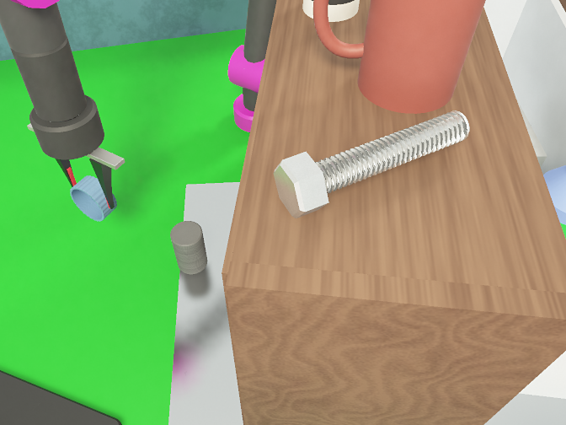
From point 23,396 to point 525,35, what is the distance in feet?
2.318

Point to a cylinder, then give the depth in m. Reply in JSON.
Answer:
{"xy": [189, 247], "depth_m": 0.584}

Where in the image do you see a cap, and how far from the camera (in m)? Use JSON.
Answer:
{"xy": [87, 202], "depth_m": 0.573}

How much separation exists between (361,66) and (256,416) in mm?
293

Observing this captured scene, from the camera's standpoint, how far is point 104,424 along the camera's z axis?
0.495 m

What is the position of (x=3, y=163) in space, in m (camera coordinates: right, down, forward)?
(-0.458, -0.081, 0.759)

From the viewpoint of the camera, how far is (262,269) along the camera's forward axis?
0.837ft

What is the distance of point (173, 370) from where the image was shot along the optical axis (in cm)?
54.7

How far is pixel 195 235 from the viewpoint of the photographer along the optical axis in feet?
1.935

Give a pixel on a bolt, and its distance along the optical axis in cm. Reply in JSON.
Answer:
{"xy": [361, 162], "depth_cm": 27.7}

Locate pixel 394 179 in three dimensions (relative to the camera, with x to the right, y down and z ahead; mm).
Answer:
(68, -20, 300)

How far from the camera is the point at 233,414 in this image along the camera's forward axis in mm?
518

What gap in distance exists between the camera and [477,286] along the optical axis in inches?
9.92

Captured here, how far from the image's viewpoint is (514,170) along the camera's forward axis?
306 millimetres

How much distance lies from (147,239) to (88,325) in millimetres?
141

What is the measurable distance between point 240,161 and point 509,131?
492 millimetres

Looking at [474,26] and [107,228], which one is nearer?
[474,26]

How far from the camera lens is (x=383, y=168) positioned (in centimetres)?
28.4

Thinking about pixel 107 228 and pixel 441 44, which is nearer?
pixel 441 44

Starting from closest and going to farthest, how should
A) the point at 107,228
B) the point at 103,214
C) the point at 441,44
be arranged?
the point at 441,44 → the point at 103,214 → the point at 107,228
